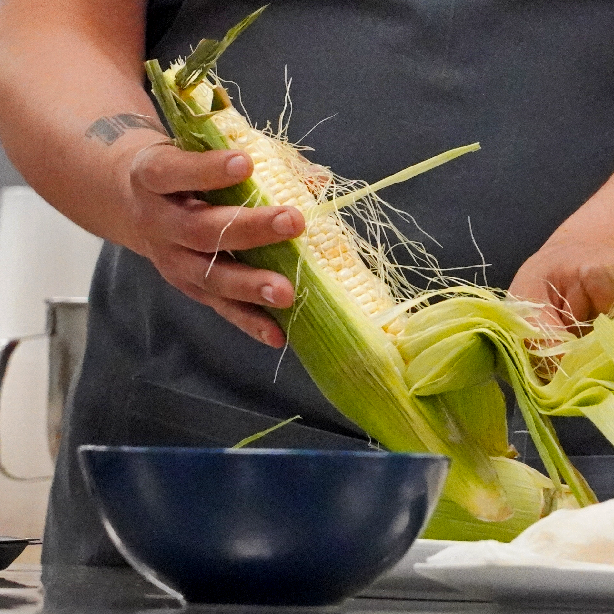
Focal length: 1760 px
How far are the green corn husk at (455,346) and the dark blue bowl at (263,518) from each other? Use cm.
=> 23.0 cm
What distance separates the green corn husk from the camera? Use cm.
=> 99.0 cm
